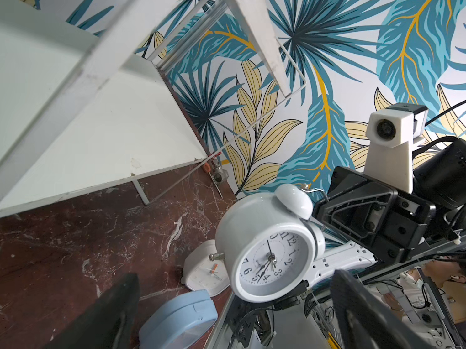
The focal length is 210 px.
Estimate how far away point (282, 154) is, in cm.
77.2
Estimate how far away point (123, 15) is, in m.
0.06
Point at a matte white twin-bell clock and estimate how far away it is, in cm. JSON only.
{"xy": [272, 252], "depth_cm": 18.7}
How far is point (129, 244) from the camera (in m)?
0.35
